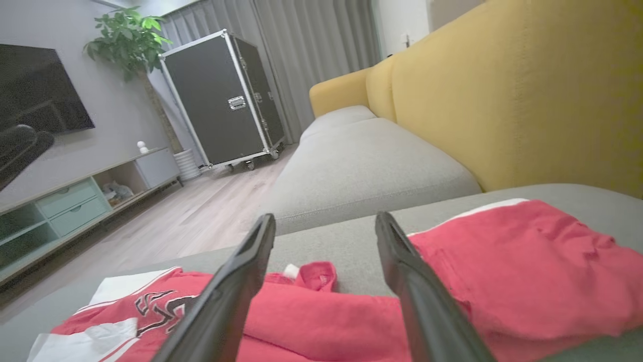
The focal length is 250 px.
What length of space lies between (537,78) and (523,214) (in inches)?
12.23

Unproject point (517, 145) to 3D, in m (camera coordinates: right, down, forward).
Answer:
(0.375, -0.108, 0.467)

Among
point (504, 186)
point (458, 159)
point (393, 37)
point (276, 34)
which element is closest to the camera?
point (504, 186)

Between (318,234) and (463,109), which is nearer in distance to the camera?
(318,234)

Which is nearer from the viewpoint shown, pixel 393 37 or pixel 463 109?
pixel 463 109

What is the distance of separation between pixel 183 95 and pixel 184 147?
1050 millimetres

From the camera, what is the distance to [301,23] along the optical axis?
10.017 ft

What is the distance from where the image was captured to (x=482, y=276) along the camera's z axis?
188 mm

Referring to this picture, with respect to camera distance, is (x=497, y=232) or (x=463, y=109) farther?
(x=463, y=109)

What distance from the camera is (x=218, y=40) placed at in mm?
2201

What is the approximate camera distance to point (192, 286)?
0.285 meters

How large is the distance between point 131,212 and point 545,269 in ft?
9.952

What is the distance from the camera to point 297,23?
305.5 centimetres

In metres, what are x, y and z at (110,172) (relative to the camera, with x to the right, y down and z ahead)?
(-2.060, -0.285, 2.360)

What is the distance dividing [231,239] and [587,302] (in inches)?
53.31

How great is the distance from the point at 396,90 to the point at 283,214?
1.091m

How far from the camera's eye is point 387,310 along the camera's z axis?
175mm

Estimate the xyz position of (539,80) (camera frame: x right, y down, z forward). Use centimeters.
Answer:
(36.9, -20.5, 40.6)

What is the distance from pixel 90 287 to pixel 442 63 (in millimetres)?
959

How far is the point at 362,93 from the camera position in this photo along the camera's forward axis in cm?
251.5

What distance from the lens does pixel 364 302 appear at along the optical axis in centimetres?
18.5

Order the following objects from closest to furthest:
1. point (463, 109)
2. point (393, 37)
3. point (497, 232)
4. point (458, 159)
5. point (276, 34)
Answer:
point (497, 232)
point (463, 109)
point (458, 159)
point (393, 37)
point (276, 34)

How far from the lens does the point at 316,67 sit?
3.232m
